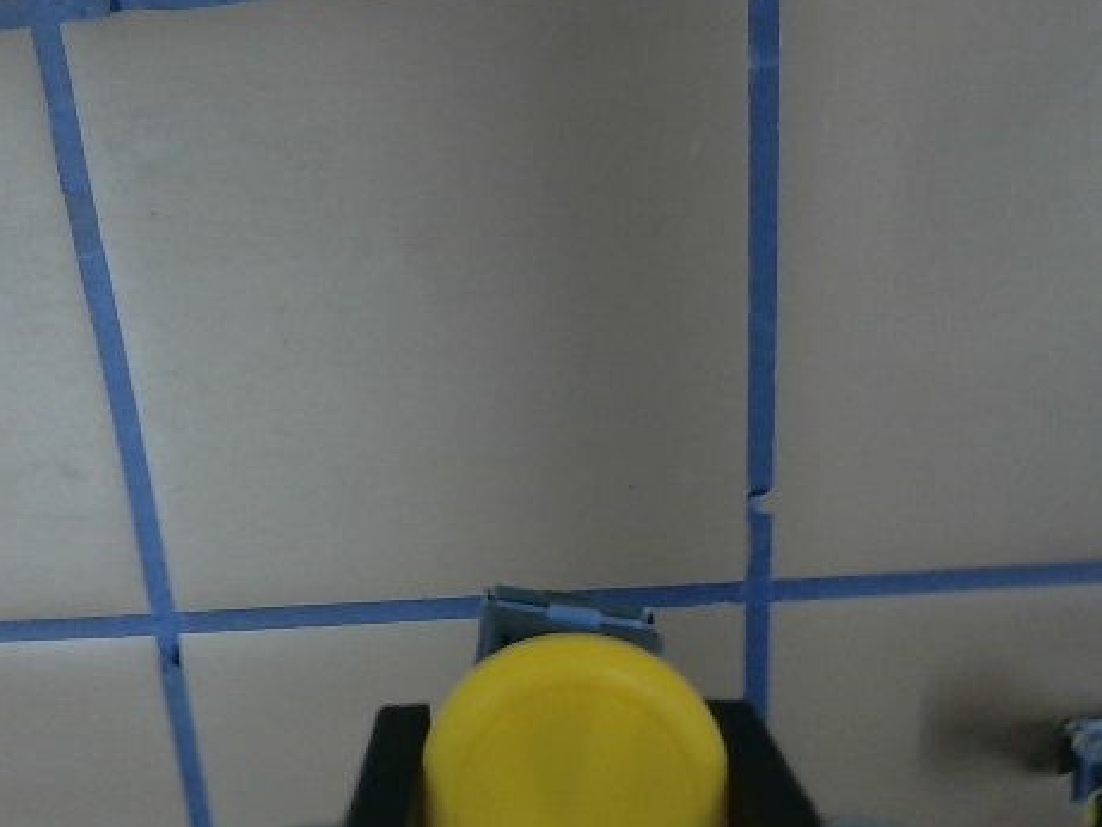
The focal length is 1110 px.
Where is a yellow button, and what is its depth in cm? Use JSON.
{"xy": [574, 758], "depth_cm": 14.0}
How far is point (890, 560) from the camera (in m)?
0.43
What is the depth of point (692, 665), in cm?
45.3
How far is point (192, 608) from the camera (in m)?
0.45
